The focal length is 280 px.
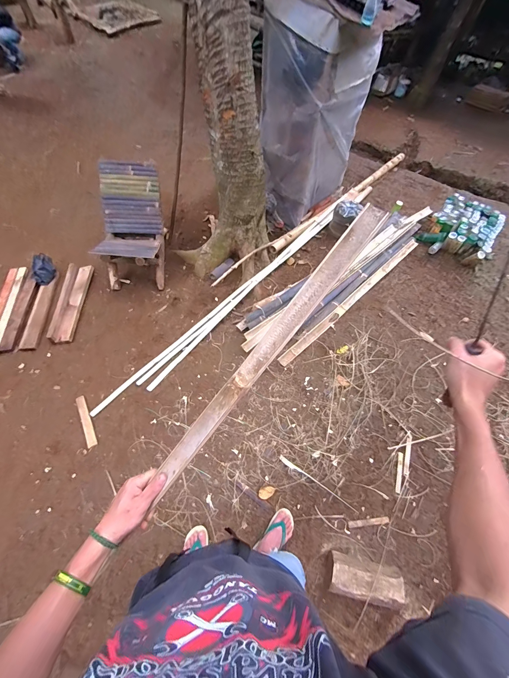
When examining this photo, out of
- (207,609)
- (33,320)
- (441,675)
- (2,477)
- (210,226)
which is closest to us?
(441,675)

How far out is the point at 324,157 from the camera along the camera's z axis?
7.350 feet

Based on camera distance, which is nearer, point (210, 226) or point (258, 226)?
point (258, 226)

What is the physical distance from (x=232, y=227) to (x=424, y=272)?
1546mm

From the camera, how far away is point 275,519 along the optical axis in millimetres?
1279

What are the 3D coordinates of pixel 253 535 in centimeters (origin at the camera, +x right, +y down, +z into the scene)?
(-0.3, 89.8, 127.1)

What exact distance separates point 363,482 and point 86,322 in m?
2.014

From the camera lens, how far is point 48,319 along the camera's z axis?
1.959m

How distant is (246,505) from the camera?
1.339 meters

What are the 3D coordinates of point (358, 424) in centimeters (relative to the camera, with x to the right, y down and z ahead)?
(58.4, 47.8, 156.0)

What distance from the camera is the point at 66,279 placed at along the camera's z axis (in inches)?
83.66

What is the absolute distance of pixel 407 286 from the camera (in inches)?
84.12

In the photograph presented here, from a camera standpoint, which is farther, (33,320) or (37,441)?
(33,320)

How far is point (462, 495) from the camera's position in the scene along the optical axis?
374 mm

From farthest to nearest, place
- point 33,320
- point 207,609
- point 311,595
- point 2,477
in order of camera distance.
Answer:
point 33,320, point 2,477, point 311,595, point 207,609

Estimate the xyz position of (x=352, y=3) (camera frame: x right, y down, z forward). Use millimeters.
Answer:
(532, -1820, 1513)

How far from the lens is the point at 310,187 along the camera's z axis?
2323 mm

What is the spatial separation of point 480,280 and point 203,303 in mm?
2169

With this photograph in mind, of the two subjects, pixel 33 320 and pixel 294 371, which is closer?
pixel 294 371

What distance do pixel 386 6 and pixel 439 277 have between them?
1.727 meters

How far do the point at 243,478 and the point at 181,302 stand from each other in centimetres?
129.0

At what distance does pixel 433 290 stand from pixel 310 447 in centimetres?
156.1

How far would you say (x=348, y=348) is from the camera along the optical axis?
5.810 ft
